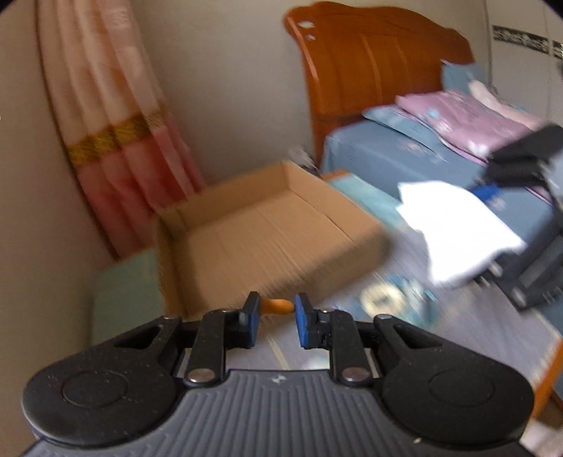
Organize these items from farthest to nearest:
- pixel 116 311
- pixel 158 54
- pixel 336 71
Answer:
1. pixel 336 71
2. pixel 158 54
3. pixel 116 311

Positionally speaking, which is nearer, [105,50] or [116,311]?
[116,311]

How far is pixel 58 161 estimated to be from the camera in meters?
0.433

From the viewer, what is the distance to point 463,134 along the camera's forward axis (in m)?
0.728

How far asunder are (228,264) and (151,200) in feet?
1.371

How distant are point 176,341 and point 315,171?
1.271m

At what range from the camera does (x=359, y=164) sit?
94.6 centimetres

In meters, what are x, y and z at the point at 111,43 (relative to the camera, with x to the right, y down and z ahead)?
(-0.414, -0.479, 0.413)

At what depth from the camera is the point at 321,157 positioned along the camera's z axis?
3.868 feet

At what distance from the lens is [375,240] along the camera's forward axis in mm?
282

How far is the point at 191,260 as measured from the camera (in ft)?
1.255

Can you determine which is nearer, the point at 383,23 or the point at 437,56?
the point at 383,23

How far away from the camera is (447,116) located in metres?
0.799

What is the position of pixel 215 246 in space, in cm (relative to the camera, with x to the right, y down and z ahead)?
(-9.8, 1.6, 40.0)

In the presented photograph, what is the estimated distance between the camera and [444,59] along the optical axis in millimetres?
1146

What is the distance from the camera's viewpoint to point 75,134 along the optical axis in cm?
46.6

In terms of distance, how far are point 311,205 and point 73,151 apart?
1.933ft

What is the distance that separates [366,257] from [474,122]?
96.7 cm

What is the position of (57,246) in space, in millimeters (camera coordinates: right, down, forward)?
(-395, 18, 344)

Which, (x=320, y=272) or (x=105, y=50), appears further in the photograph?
(x=105, y=50)

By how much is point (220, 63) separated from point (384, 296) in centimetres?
105.0

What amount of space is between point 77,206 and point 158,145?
0.876 ft

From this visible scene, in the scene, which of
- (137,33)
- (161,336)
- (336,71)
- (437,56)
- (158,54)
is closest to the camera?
(161,336)
